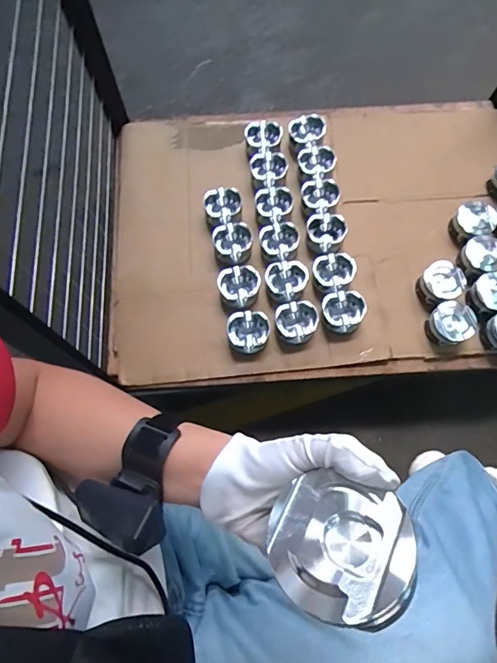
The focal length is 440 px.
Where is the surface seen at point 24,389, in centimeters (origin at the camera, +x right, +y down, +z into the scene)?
(-17.6, 4.6, 34.7)

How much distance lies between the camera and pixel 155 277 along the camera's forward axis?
3.203 ft

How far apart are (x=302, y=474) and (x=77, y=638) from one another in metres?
0.157

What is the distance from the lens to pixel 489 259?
36.96 inches

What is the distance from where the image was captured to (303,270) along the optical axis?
932mm

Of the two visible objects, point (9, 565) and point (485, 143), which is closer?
point (9, 565)

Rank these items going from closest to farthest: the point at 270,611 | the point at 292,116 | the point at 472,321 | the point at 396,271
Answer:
the point at 270,611, the point at 472,321, the point at 396,271, the point at 292,116

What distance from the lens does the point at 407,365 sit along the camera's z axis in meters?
0.917

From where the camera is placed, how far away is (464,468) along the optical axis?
72.3 centimetres

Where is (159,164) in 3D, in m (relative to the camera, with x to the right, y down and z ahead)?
(-0.224, -0.422, 1.117)

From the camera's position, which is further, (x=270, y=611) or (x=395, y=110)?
(x=395, y=110)

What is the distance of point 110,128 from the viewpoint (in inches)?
43.48

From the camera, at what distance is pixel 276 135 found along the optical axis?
1.064 metres

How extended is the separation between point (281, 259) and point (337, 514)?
2.420 feet

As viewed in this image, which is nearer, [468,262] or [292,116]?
[468,262]

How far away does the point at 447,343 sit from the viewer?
0.913m

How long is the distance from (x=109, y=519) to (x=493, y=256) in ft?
3.062

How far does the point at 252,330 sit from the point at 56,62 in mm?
679

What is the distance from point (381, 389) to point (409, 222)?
39.8cm

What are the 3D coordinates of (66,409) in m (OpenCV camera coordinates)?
(-0.146, 0.062, 0.353)

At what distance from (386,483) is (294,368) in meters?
0.654

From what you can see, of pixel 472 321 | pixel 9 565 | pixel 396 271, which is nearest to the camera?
pixel 9 565

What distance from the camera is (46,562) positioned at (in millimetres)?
237
